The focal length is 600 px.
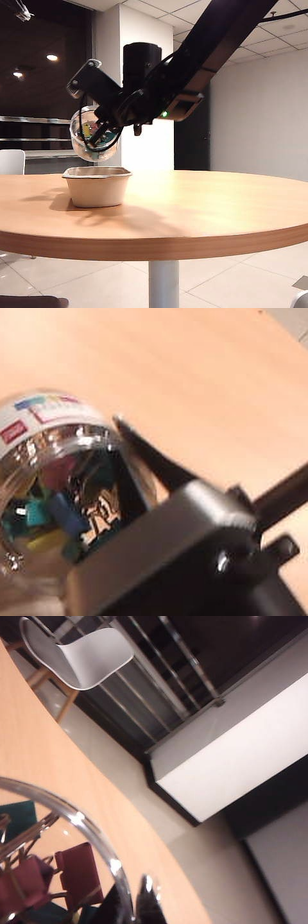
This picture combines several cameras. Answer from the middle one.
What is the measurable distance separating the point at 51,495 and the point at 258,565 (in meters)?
0.110

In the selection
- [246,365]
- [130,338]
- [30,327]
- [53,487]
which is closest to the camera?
[53,487]

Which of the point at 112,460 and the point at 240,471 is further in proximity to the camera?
the point at 240,471

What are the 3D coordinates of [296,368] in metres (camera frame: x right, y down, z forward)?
(0.183, -0.120, 0.767)

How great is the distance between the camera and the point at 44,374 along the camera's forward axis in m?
0.559

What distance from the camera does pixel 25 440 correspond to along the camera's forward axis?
305mm

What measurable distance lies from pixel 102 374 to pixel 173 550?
0.411m

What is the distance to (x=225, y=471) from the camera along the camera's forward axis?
0.598m

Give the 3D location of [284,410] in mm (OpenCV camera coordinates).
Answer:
(154, -61, 704)

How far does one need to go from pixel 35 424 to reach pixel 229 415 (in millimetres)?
370

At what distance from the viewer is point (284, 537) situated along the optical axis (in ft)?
1.015

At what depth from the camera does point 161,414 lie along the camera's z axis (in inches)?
23.73

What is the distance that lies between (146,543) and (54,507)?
4.14 inches

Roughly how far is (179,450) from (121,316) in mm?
179

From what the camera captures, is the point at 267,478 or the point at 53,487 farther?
the point at 267,478

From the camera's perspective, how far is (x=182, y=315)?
2.343ft

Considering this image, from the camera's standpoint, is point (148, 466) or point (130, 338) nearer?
point (148, 466)

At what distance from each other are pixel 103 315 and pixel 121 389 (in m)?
0.101

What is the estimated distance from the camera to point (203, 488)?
220 mm

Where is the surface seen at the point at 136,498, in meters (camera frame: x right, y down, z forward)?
(-0.009, 0.018, 0.304)

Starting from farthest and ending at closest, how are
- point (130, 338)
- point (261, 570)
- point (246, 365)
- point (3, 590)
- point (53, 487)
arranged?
1. point (246, 365)
2. point (130, 338)
3. point (3, 590)
4. point (53, 487)
5. point (261, 570)

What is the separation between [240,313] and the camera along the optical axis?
776 mm

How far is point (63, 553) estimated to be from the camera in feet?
1.042
